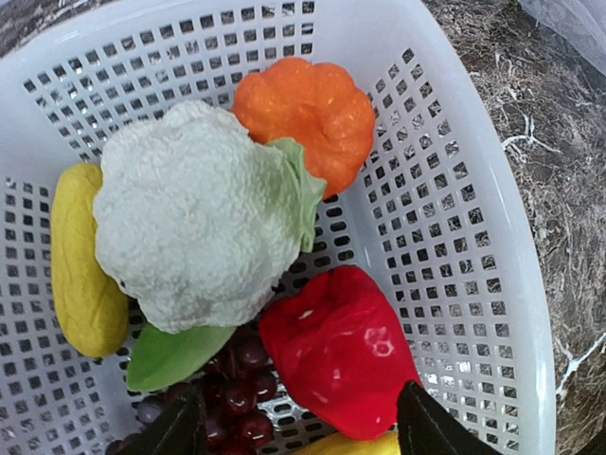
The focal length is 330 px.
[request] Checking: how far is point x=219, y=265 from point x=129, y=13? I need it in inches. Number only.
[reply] 5.0
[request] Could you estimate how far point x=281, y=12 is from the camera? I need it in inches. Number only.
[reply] 5.5
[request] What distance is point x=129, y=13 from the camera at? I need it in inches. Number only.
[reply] 4.6
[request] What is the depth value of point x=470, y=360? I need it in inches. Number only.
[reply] 5.4
